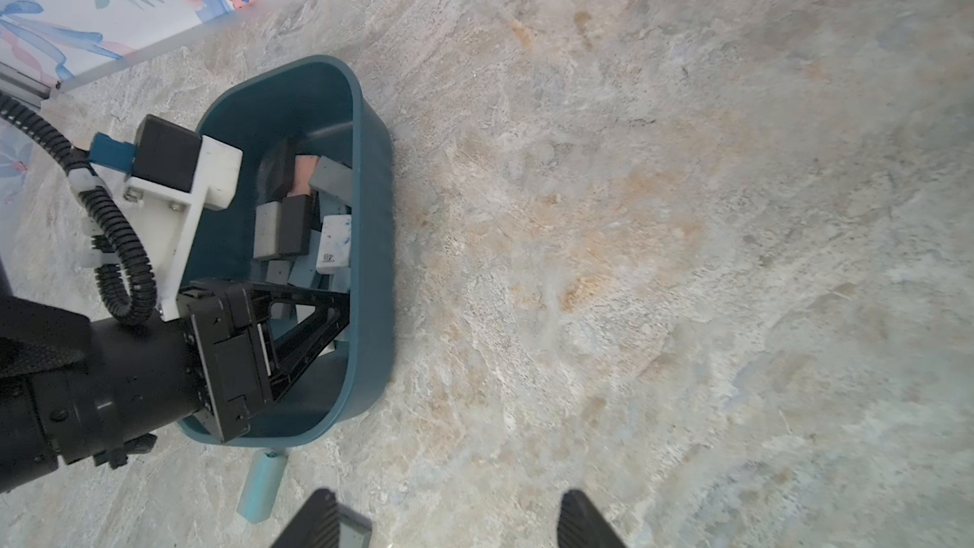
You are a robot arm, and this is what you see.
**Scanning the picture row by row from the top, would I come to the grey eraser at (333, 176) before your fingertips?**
Yes.

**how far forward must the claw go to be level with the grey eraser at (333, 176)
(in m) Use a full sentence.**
Only counting the approach direction, the grey eraser at (333, 176) is forward of the fingertip plane by 0.263 m.

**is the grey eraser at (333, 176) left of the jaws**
yes

